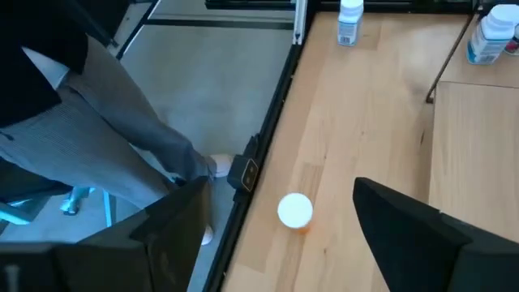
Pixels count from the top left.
(1) To get the bottle @ (345, 37) centred in the shot as soon as possible, should the camera turn left or right?
Solution: right
(2) If the robot turns its camera a little to the left, does the bottle @ (345, 37) move toward the middle of the view?
Solution: no
(3) A rangefinder aimed at the white cap @ (294, 207) accidentally measured the bottle @ (345, 37) instead. Is the resulting reading for the white cap @ (294, 207) too high or too low?
Solution: too high
